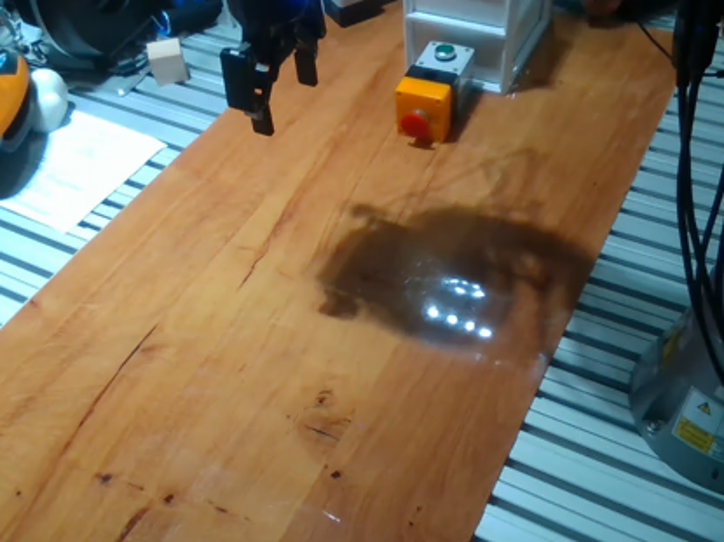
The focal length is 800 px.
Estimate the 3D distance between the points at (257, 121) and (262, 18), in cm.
10.6
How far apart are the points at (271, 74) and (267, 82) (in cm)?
0.9
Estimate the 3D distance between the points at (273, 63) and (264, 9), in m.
0.058
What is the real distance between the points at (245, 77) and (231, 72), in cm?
1.6
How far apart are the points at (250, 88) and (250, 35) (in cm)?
4.7
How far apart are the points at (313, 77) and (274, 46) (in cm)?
10.0
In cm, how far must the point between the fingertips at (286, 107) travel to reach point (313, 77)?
4.6
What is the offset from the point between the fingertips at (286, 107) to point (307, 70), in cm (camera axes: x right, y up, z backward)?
2.1, 4.1, -1.1
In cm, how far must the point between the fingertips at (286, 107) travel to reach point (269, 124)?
5.1
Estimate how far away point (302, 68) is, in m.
0.851
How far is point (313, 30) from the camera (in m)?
0.834
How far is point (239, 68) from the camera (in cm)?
72.8
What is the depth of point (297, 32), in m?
0.773
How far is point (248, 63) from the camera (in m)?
0.726
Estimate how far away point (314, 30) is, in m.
0.834
